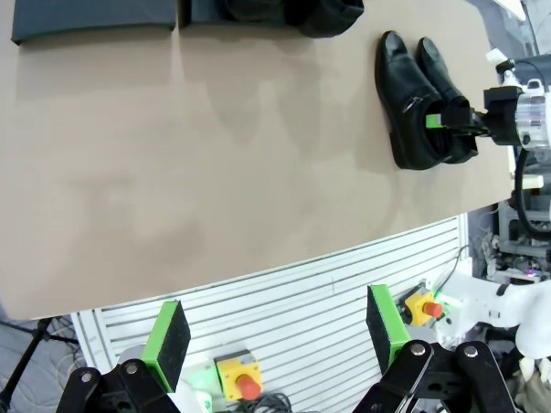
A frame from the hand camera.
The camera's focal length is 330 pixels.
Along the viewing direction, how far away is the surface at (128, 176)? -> About 399 mm.
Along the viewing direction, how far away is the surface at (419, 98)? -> About 511 mm.
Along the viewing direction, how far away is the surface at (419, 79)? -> About 532 mm.
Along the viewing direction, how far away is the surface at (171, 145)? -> About 421 mm.
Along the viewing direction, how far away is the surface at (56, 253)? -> About 360 mm.
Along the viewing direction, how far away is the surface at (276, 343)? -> About 657 mm.
